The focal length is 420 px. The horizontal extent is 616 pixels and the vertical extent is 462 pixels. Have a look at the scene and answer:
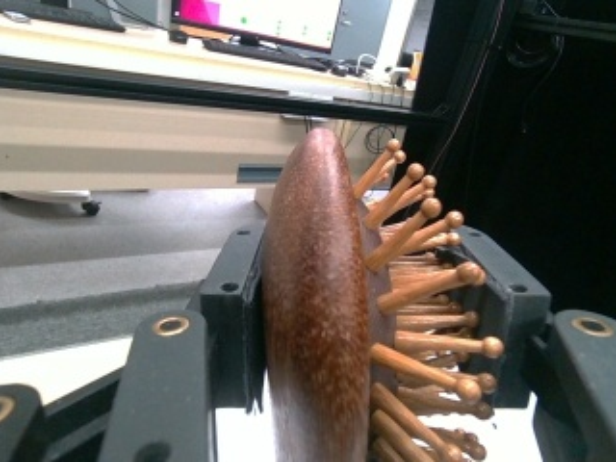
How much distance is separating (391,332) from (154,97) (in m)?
0.887

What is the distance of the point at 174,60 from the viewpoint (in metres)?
1.121

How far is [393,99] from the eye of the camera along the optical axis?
1.522 m

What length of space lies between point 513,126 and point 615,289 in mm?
567

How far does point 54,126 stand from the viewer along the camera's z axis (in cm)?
110.1

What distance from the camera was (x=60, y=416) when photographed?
0.064 meters

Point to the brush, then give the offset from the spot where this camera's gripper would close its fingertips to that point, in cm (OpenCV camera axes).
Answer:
[316, 299], offset (-0.9, 0.4, -4.3)

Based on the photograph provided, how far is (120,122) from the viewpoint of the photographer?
45.94 inches

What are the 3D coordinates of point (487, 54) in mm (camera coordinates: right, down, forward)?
(519, -508, 1192)

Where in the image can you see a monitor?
[255, 18]

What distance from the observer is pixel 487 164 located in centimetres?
138.0

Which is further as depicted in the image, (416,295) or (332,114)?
(332,114)

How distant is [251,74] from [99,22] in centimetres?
48.6

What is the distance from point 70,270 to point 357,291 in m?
1.525

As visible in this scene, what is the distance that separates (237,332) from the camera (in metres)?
0.081

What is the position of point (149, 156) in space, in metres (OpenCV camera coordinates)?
(-0.477, -0.223, 1.260)

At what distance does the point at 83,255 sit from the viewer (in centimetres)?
145.4

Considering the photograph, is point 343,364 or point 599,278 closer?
point 343,364

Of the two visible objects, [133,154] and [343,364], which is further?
[133,154]
